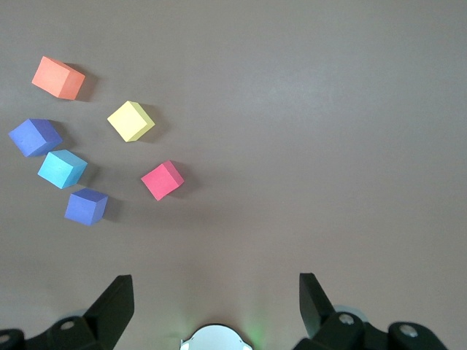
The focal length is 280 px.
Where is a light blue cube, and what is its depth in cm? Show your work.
Location: (62, 169)
Edge pixels: (52, 183), (71, 153)
Size in pixels = √((71 − 52)² + (183 − 153)²) = 36 px
Real size ≈ 7.8 cm
Depth = focal length × real size ÷ size in pixels = 280 × 7.8 ÷ 36 = 60.7 cm
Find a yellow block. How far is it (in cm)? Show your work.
Location: (130, 120)
Edge pixels: (118, 132), (144, 110)
Size in pixels = √((144 − 118)² + (132 − 110)²) = 34 px
Real size ≈ 7.1 cm
Depth = focal length × real size ÷ size in pixels = 280 × 7.1 ÷ 34 = 58.5 cm
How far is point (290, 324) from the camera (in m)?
0.729
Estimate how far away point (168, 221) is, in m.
0.689
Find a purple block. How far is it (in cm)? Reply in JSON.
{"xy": [36, 138], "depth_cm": 59.7}
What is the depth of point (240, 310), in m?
0.726
